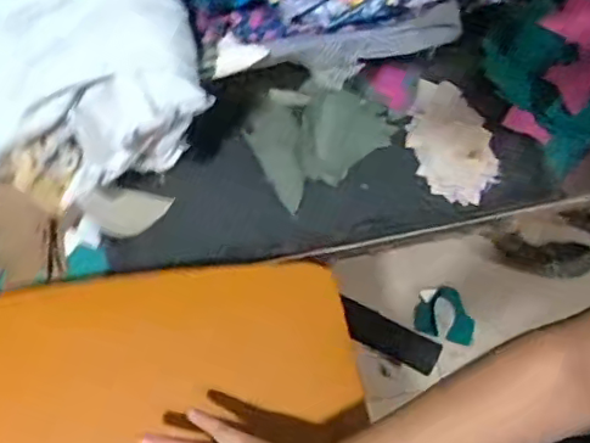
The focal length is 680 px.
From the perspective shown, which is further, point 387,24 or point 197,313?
point 197,313

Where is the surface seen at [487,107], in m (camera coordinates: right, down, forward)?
(0.242, -0.143, 0.855)

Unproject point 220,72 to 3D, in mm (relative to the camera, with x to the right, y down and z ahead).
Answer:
(-63, -127, 581)

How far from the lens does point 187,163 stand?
819 millimetres

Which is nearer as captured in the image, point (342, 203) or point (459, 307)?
point (342, 203)

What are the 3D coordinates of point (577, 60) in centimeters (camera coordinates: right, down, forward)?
(36.8, -21.0, 88.3)

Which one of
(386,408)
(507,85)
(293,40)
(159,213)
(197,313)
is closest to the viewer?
(293,40)

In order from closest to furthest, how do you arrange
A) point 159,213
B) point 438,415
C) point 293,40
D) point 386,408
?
1. point 438,415
2. point 293,40
3. point 159,213
4. point 386,408

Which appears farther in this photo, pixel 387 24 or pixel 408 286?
pixel 408 286

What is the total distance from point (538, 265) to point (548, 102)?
0.616 meters

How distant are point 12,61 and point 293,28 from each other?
21.2 centimetres

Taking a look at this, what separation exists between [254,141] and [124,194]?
16.3 cm

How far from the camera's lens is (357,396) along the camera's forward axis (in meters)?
0.598

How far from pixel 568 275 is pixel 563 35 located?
0.677 metres

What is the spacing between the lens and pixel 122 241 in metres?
0.775

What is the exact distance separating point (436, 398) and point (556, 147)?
1.658ft

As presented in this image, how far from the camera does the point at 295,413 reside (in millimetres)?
607

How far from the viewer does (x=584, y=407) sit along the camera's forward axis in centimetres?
39.9

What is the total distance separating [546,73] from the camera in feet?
2.885

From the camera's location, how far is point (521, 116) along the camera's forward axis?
85.7 centimetres

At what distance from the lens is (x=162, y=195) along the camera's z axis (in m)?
0.790

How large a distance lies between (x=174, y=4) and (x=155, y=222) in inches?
12.69

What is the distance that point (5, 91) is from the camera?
0.493 m
